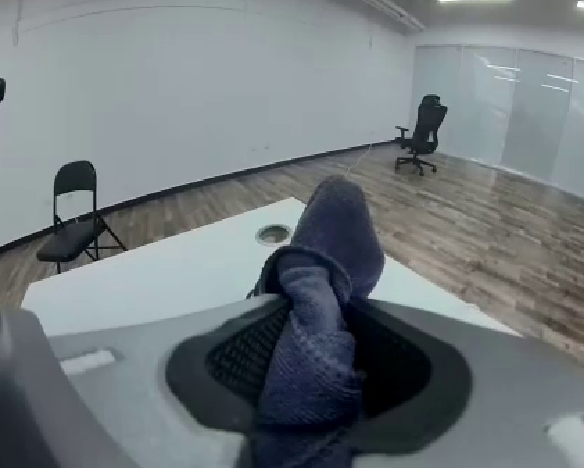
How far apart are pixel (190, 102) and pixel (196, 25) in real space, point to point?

The distance is about 88 centimetres.

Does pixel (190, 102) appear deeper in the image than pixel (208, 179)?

no

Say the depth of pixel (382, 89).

Somewhere near 307 centimetres.

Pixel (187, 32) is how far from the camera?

Approximately 156 centimetres.

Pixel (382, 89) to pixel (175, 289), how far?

It comes to 430 centimetres.

